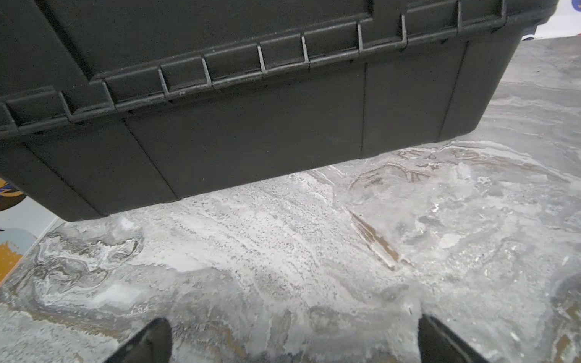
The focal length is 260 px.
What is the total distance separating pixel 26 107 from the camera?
0.16 m

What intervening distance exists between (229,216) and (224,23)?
0.429ft

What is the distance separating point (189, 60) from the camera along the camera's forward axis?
0.15 meters

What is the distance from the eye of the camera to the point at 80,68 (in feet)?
0.49

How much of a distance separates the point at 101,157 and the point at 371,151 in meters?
0.21

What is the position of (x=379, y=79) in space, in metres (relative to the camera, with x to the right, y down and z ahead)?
(0.059, -0.062, 0.168)

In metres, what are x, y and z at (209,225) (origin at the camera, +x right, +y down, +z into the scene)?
(-0.066, 0.034, 0.212)

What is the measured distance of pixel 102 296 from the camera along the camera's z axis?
18.6cm

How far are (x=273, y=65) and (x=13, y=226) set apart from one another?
10.91 inches

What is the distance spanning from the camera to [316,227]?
0.637ft

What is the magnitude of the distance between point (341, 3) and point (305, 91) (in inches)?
1.93

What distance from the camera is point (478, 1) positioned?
5.56 inches

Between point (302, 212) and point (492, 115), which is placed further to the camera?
point (492, 115)

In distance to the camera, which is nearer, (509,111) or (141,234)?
(141,234)

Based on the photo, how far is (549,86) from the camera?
10.42 inches

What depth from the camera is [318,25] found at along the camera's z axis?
0.15 m

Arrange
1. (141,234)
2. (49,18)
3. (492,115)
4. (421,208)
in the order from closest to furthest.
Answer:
1. (49,18)
2. (421,208)
3. (141,234)
4. (492,115)

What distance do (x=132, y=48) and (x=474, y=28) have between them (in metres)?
0.20

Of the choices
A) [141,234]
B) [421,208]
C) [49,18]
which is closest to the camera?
[49,18]

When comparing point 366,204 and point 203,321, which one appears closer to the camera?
point 203,321

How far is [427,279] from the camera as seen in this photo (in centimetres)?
15.5

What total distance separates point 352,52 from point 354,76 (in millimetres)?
16

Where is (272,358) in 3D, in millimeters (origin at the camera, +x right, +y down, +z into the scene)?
(-10, 92, 141)
